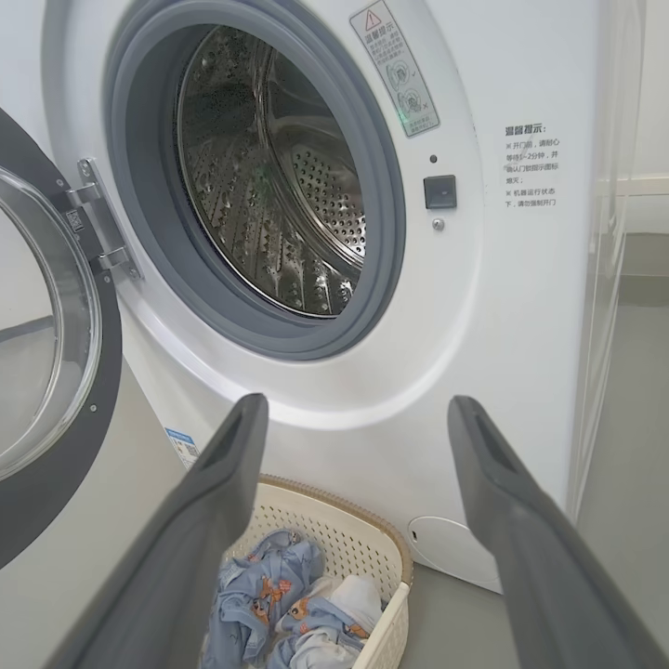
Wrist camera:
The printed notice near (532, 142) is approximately 3.1 cm in width.
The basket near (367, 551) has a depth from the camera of 53.0 cm.
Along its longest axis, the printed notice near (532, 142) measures 4.6 cm.
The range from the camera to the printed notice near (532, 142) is 25.5 cm.
